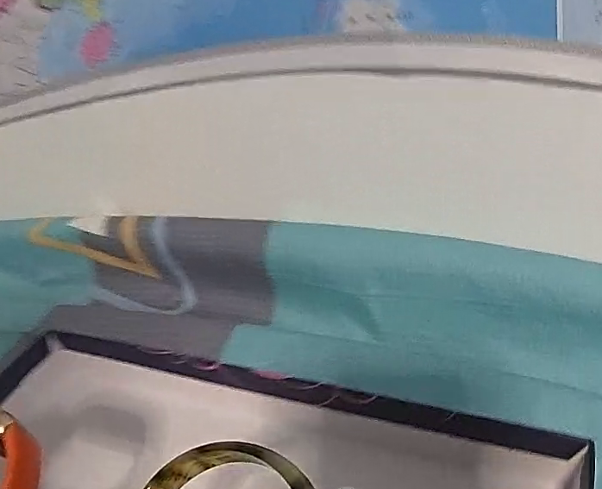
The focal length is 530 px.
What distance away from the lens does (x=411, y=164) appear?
0.926ft

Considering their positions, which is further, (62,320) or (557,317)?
(62,320)

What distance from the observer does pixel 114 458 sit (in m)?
0.233

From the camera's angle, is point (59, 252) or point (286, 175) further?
point (59, 252)

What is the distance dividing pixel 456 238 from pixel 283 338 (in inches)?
4.41

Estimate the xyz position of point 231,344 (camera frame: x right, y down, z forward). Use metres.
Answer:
(-0.039, 0.056, 0.292)

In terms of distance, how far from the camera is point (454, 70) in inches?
9.79

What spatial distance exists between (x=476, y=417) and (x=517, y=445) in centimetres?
2.1

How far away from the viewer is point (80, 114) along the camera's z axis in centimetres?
36.7

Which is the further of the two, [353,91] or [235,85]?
[235,85]

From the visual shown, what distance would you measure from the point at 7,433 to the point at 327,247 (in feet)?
0.688

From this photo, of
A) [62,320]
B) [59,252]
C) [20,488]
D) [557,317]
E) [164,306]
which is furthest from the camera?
[59,252]

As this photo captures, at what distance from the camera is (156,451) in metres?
0.233

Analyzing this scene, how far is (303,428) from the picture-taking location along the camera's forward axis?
0.225 metres

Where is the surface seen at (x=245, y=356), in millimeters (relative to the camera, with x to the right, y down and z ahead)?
(-31, 61, 283)

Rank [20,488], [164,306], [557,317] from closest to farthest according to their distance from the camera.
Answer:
[20,488], [557,317], [164,306]

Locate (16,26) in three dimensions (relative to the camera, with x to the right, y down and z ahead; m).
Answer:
(-0.215, -0.185, 0.348)

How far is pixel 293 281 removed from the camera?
12.76 inches

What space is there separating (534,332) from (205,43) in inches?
9.77

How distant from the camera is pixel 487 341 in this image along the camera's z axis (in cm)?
27.6

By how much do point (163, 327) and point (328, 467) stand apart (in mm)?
150

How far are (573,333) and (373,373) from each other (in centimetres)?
11.1

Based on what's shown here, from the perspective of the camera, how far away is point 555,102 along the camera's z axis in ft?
0.760
